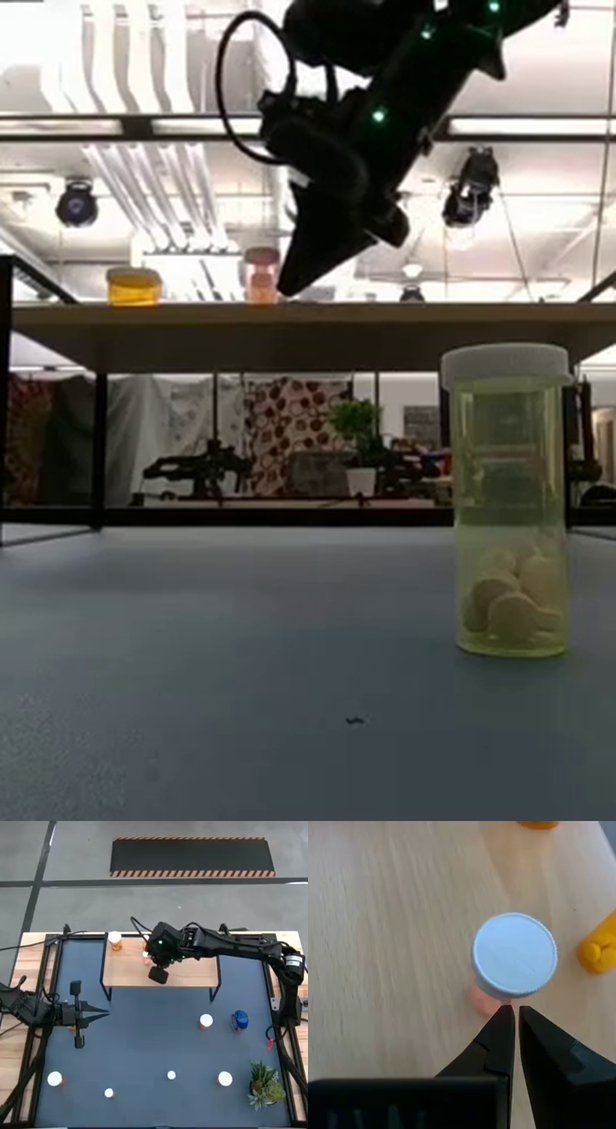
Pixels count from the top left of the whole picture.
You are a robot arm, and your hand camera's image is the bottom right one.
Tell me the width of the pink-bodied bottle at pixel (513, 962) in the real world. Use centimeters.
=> 2.7
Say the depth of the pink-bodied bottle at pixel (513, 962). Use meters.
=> 0.084
